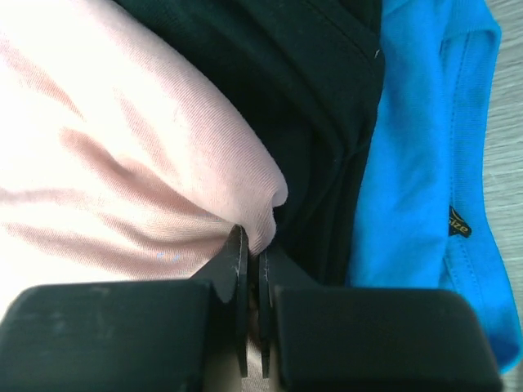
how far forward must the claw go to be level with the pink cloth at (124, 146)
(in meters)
~0.016 meters
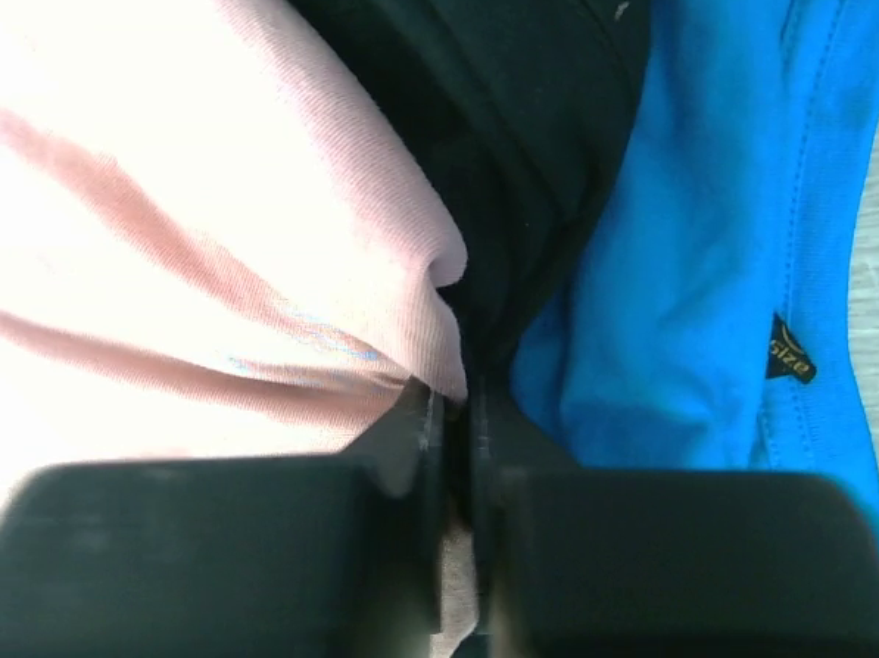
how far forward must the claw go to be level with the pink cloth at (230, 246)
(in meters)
~0.005 meters
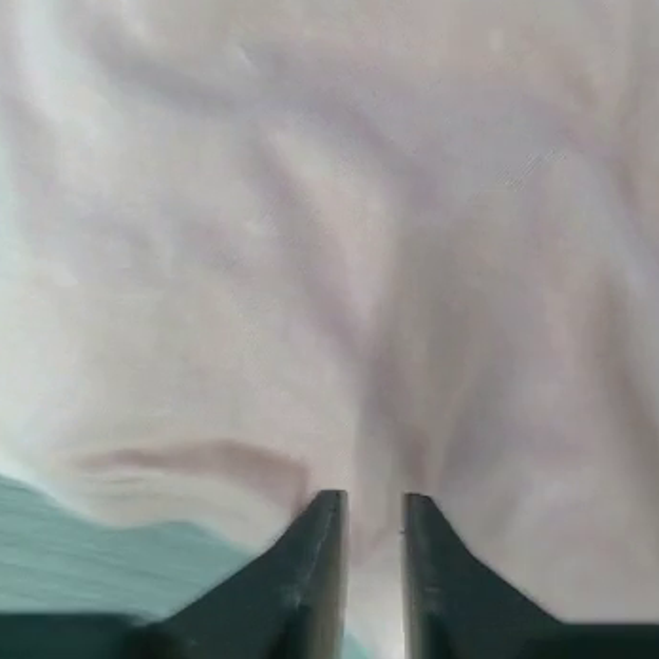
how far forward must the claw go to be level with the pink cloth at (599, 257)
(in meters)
~0.043 meters
